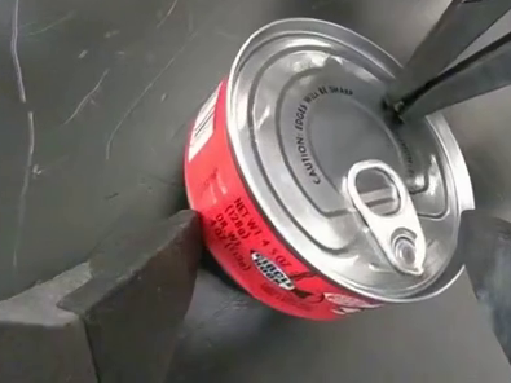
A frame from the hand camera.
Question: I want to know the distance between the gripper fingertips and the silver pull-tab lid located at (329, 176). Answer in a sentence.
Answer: The Euclidean distance from the gripper fingertips to the silver pull-tab lid located at (329, 176) is 14 millimetres.

